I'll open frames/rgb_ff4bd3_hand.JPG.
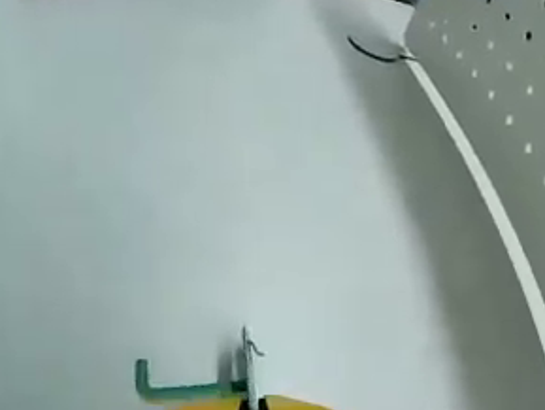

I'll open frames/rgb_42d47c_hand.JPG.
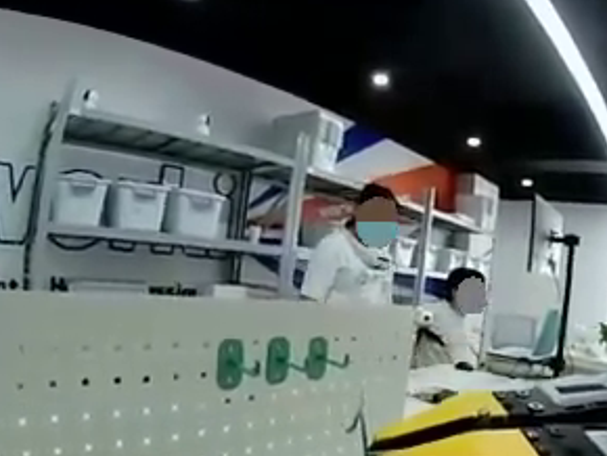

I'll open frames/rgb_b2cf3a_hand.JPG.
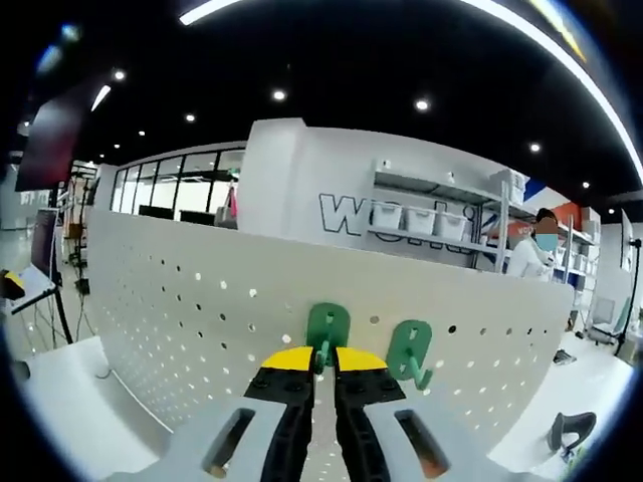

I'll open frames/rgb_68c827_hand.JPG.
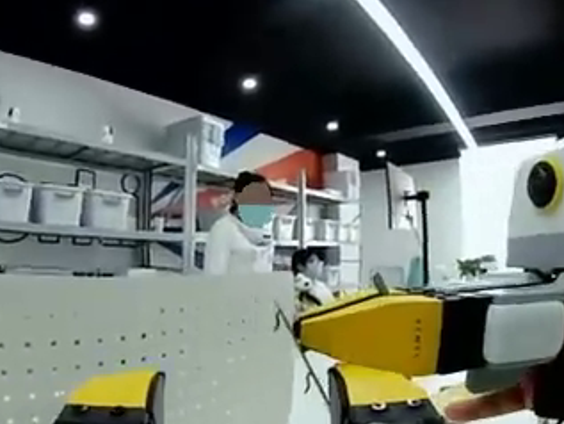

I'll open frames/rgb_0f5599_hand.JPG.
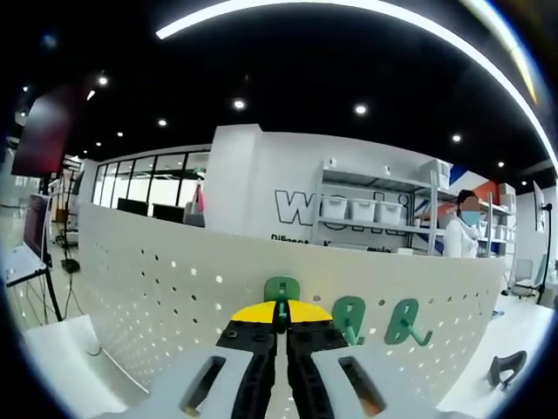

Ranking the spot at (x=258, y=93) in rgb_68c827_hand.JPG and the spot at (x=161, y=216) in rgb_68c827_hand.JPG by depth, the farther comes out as the spot at (x=258, y=93) in rgb_68c827_hand.JPG.
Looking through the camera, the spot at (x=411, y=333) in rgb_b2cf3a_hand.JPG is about 11 cm away.
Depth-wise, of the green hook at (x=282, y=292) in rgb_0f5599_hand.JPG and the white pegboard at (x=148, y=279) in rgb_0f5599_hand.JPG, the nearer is the green hook.
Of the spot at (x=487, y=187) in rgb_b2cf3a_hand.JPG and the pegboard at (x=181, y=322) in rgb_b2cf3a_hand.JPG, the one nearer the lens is the pegboard at (x=181, y=322) in rgb_b2cf3a_hand.JPG.
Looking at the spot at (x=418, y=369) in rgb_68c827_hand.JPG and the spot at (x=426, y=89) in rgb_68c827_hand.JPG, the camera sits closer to the spot at (x=418, y=369) in rgb_68c827_hand.JPG.
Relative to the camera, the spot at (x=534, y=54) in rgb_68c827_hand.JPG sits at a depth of 298 cm.
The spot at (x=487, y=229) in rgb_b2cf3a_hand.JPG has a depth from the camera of 216 cm.
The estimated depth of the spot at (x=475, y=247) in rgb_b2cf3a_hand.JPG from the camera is 172 cm.
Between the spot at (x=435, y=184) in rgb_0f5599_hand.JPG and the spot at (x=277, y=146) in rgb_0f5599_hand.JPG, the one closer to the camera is the spot at (x=435, y=184) in rgb_0f5599_hand.JPG.
